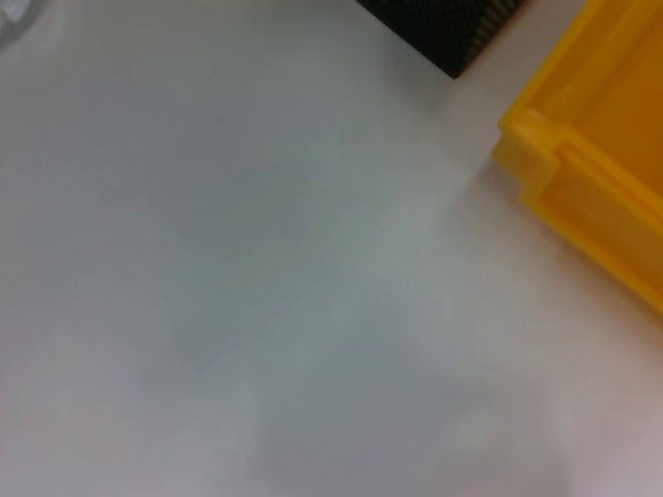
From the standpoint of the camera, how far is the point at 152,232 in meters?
0.205

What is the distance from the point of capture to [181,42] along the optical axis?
8.51 inches

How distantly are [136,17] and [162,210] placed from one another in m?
0.069

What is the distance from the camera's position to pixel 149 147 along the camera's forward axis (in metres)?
0.210

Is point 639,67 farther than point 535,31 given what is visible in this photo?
No

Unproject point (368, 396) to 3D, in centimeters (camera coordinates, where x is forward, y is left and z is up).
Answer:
(19.6, -0.9, -4.5)

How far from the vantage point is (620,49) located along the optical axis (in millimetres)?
131

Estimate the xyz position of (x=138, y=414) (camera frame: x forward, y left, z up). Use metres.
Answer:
(0.195, 0.062, -0.051)

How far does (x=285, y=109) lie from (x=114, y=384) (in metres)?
0.105

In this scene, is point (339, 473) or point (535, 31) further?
point (535, 31)

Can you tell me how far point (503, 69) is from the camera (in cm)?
21.3

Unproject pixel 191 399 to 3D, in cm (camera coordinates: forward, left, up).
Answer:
(19.6, 4.6, -4.6)

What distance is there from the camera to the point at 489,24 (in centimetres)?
19.0

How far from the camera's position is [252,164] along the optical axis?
20.9cm

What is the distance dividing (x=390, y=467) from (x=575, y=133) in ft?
0.365

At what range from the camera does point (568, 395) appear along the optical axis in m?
0.195

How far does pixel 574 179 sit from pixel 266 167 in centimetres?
9.9

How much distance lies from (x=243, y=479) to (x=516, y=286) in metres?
0.104

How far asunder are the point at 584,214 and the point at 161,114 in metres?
0.137

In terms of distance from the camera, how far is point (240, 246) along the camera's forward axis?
20.4 centimetres
